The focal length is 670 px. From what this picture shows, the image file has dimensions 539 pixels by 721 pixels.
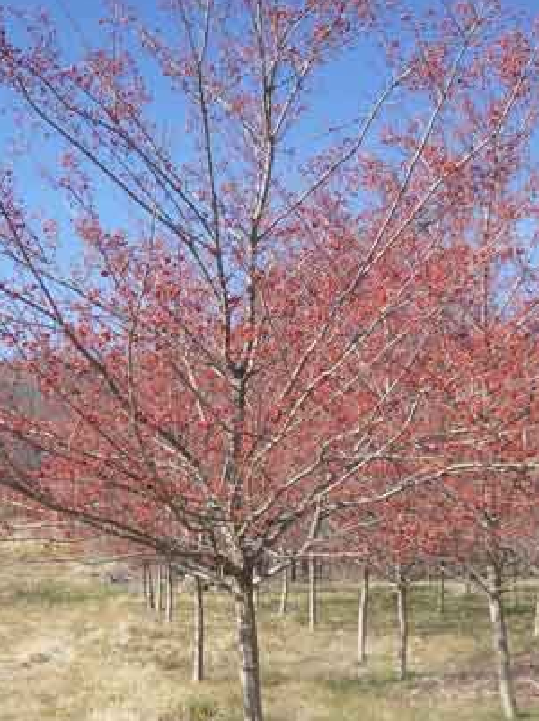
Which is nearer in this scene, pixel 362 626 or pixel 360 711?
pixel 360 711

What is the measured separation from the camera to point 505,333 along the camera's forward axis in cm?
639

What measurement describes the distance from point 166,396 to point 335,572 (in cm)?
2614

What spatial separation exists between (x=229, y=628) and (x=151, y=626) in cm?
211

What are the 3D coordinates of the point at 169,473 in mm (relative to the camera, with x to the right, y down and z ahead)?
(-954, 1083, 6351)

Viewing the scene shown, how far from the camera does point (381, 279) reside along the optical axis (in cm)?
543

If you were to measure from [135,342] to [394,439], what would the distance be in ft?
6.30

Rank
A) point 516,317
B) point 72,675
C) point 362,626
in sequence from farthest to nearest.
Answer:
point 362,626 → point 72,675 → point 516,317

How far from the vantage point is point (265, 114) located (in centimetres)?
556

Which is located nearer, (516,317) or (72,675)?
(516,317)

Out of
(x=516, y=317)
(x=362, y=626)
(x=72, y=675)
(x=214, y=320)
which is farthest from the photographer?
(x=362, y=626)

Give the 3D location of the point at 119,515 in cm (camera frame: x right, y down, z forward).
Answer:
(-145, 150, 640)

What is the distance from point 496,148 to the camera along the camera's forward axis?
22.7 feet

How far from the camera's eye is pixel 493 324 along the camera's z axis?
722 centimetres

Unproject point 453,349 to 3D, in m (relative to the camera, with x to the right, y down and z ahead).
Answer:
(1.81, -0.10, 6.71)

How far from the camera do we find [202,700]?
278 inches

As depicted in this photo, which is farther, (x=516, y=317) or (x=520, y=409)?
(x=516, y=317)

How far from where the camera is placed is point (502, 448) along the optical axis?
537 centimetres

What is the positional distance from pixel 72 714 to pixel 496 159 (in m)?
7.98

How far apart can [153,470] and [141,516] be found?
232 cm

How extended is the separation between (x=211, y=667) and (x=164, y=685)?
355cm

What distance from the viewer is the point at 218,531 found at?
599 centimetres

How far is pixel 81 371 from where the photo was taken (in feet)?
15.3
